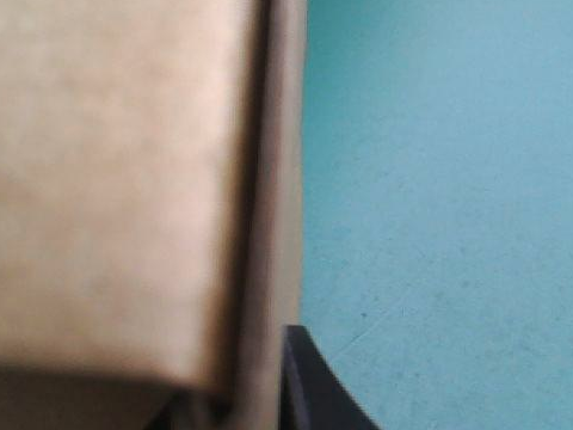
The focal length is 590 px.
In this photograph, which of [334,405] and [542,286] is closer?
[334,405]

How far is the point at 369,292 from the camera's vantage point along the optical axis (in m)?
0.26

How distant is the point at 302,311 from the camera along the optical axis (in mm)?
255

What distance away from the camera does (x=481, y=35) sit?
0.35 meters

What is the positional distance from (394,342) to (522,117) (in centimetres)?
14.5

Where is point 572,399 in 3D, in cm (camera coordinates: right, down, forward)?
(11.3, 7.3, 24.4)

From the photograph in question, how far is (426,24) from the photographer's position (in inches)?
13.73

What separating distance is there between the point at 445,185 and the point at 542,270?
57 millimetres

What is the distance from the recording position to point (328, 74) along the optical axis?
325 millimetres

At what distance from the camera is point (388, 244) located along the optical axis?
10.79 inches

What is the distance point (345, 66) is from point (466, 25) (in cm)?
7.9

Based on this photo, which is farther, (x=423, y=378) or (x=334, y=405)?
(x=423, y=378)

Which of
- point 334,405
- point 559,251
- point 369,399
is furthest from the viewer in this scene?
point 559,251

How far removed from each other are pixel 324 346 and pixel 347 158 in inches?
3.88

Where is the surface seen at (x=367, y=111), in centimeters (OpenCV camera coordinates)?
(4.2, -5.4, 31.3)

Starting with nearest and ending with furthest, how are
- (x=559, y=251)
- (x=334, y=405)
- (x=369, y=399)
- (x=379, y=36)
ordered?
(x=334, y=405) → (x=369, y=399) → (x=559, y=251) → (x=379, y=36)

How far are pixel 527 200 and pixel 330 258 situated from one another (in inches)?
4.00

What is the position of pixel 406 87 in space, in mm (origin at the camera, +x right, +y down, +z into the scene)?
(64, -69, 323)

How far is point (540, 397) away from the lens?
0.24 metres

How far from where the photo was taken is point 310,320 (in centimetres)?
25.3

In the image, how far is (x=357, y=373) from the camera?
0.798ft

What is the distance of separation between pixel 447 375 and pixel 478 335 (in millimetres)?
23
